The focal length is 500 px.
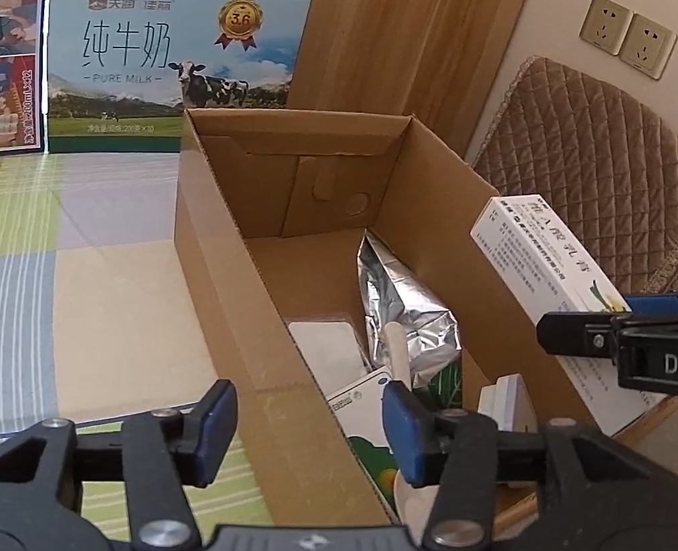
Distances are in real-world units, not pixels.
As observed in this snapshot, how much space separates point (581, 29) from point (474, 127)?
307 millimetres

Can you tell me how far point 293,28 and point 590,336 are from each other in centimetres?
44.3

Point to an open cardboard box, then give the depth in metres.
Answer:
(255, 313), 0.235 metres

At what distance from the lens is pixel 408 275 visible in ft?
1.28

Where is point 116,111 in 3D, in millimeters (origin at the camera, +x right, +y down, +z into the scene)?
(-236, -176, 476)

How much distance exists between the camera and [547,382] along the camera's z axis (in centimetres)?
34.0

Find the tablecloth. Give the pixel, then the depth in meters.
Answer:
(7,273), 0.341 meters

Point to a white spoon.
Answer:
[398,352]

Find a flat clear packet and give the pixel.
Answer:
[325,346]

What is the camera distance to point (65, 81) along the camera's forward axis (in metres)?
0.43

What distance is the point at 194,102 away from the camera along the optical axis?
1.653 ft

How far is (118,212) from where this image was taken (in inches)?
17.17

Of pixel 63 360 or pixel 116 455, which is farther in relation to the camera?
pixel 63 360

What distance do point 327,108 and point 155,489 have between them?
0.74 m

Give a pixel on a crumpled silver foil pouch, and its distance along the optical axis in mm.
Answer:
(402,306), 369 mm

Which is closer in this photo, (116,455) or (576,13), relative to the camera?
(116,455)

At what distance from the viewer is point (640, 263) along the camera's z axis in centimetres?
61.8

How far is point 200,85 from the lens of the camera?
49.1 centimetres

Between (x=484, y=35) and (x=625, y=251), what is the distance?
1.475ft

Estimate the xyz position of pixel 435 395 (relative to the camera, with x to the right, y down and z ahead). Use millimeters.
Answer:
(62, 76, 308)

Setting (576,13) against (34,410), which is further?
(576,13)

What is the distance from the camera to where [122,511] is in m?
0.24
